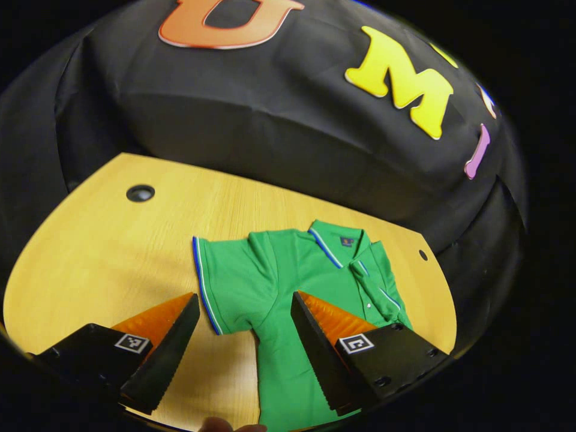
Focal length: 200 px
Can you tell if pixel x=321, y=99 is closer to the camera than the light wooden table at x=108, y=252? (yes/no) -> no
